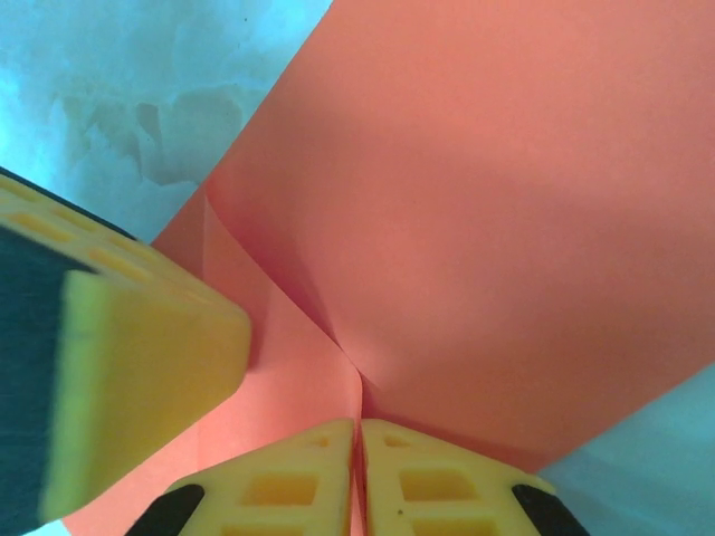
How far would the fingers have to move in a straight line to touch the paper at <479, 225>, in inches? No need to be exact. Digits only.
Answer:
2
